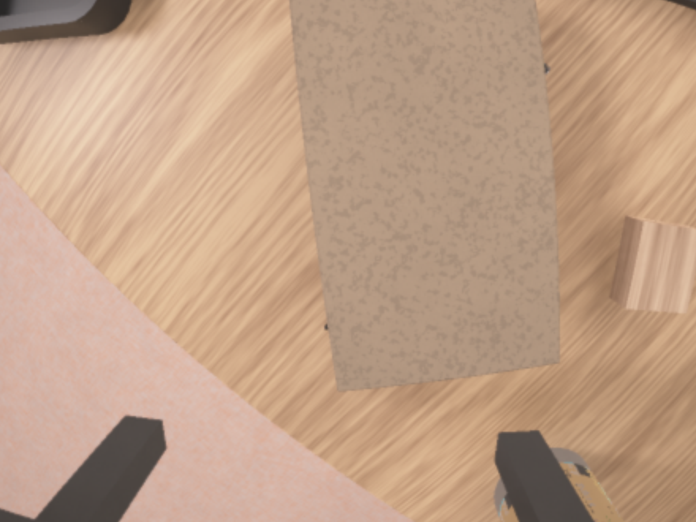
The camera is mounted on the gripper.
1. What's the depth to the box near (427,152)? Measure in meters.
Approx. 0.137 meters.
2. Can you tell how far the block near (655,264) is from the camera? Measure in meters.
Approx. 0.207 meters.
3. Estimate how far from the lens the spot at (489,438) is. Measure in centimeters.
Approx. 25.0 centimeters.
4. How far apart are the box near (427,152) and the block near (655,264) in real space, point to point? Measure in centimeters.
Approx. 14.2 centimeters.
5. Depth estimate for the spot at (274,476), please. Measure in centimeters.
Approx. 134.2 centimeters.
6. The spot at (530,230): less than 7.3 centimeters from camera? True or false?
False.
